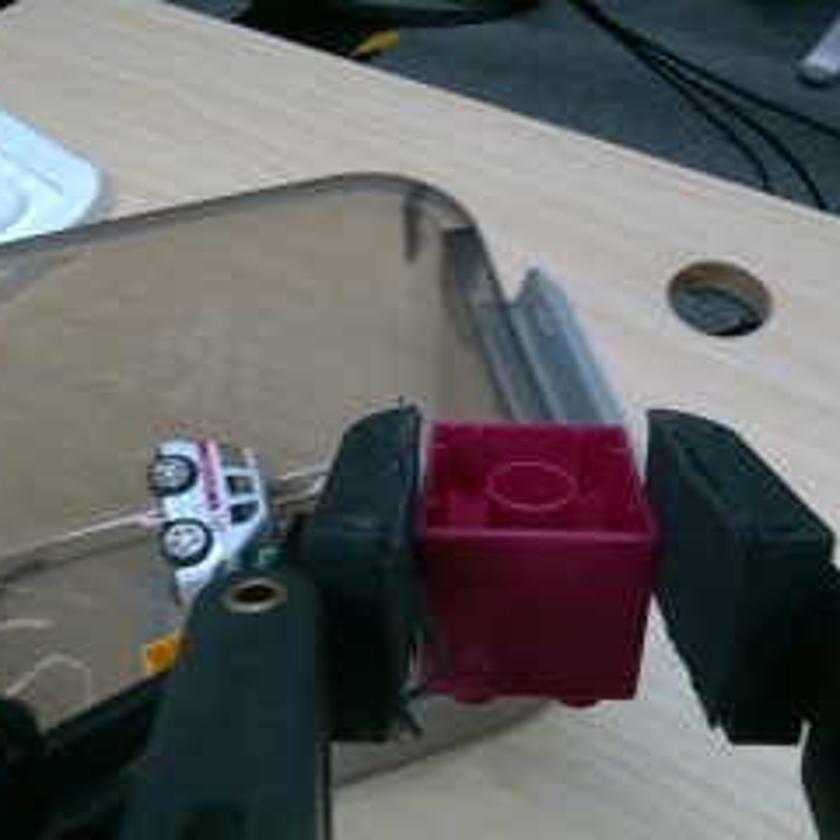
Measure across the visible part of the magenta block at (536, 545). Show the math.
Physical size ≈ 4.1 cm
Endpoints: (533, 693), (539, 424)
Size in pixels = √((539 − 533)² + (693 − 424)²) = 269 px
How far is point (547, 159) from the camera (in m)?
0.433
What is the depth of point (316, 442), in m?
0.321
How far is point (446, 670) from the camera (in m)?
0.102
